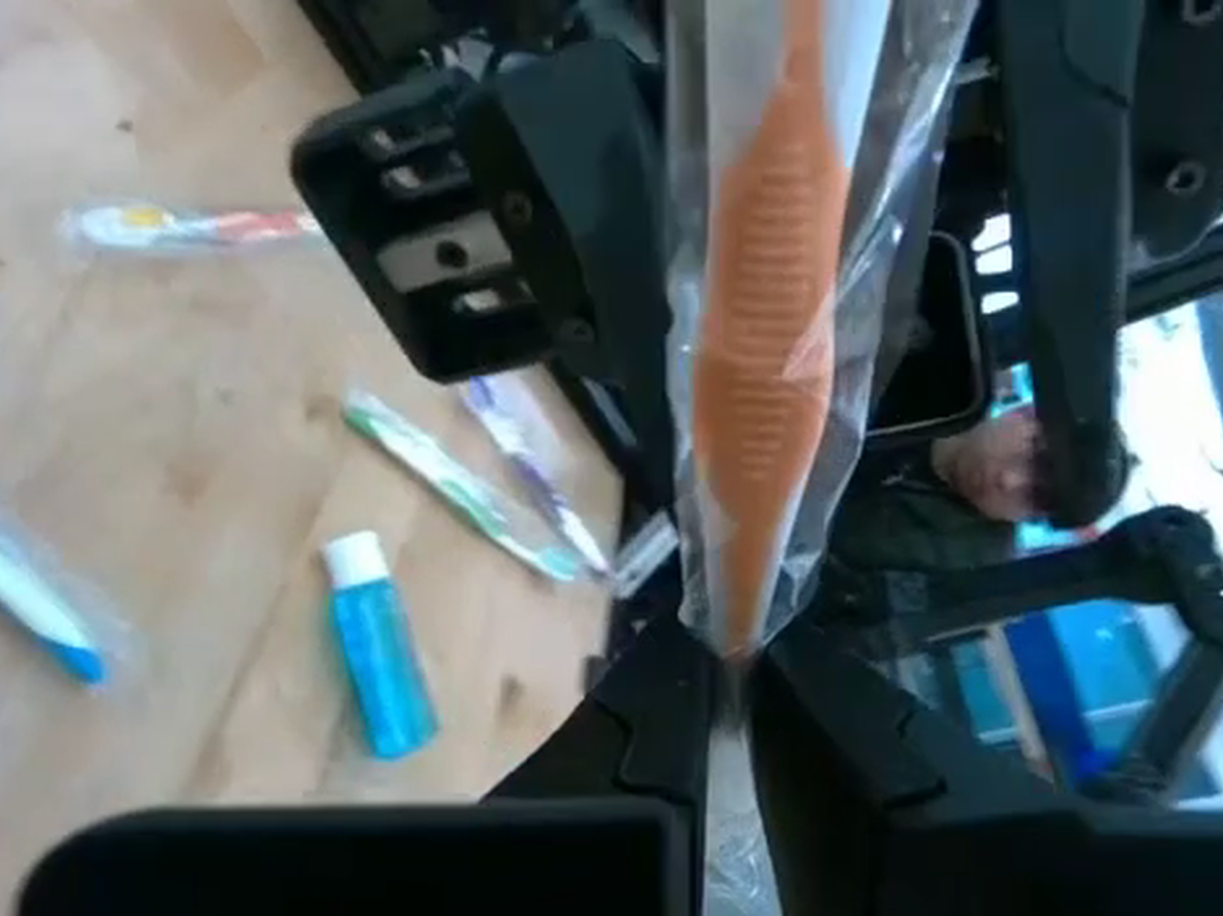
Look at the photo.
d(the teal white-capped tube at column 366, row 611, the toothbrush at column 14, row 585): 13 centimeters.
